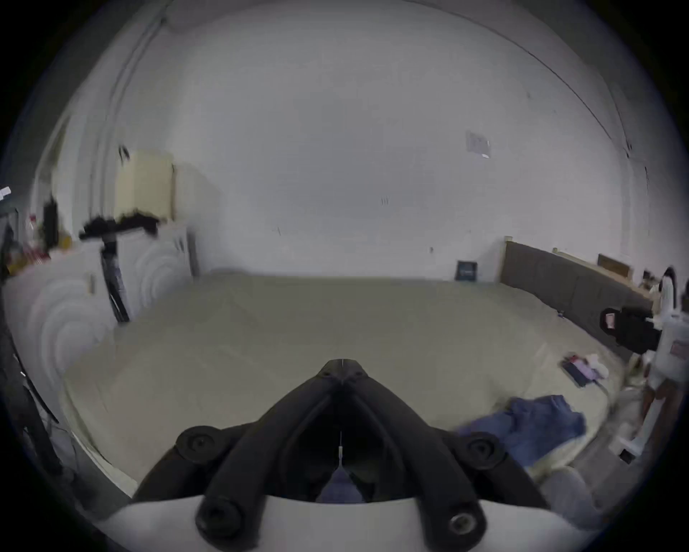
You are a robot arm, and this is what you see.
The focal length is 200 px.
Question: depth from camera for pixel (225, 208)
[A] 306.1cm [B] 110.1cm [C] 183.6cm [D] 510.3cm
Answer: B

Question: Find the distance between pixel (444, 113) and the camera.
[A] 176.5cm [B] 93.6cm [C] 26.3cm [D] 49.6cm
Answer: B

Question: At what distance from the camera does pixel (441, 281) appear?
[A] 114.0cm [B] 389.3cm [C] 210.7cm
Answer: A

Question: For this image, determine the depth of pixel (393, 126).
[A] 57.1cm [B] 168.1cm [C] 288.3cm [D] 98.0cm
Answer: D

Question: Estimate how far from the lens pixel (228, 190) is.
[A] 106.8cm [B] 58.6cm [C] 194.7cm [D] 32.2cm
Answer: A

